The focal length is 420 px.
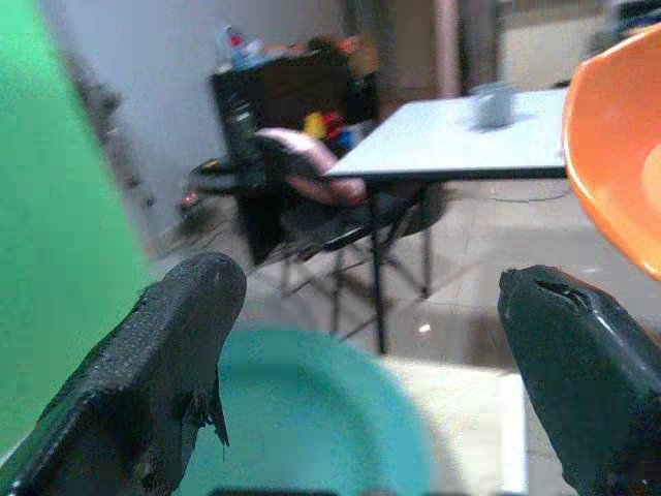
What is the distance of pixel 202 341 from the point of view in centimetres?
8.0

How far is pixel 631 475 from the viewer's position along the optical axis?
0.209 feet

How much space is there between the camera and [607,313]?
0.234 feet

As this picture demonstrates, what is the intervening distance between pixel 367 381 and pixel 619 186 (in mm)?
186

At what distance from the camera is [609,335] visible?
68 mm

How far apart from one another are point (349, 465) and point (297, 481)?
3.0cm

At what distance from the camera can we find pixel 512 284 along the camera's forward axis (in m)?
0.097

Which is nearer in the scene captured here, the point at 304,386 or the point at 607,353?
the point at 607,353

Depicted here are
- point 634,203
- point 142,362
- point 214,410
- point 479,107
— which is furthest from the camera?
point 479,107

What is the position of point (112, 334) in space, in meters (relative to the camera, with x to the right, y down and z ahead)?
(-0.036, 0.014, 0.068)

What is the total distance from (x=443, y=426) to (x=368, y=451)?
60 millimetres

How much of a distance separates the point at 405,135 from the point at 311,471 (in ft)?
2.634

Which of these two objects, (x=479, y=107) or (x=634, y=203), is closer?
(x=634, y=203)

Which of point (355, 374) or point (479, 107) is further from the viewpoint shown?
point (479, 107)

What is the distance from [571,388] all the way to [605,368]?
0.035 feet

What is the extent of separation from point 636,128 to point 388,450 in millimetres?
240

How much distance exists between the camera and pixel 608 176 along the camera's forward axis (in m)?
0.243

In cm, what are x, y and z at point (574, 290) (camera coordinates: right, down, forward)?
(4.5, 0.7, 7.8)

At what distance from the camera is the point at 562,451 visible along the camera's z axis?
0.079m

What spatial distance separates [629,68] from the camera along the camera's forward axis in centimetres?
25.1

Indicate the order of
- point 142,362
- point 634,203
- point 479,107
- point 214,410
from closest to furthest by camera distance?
1. point 142,362
2. point 214,410
3. point 634,203
4. point 479,107

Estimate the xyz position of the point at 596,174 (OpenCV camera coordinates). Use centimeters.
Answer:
(15.0, -4.4, 24.0)

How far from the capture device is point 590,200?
0.733 ft
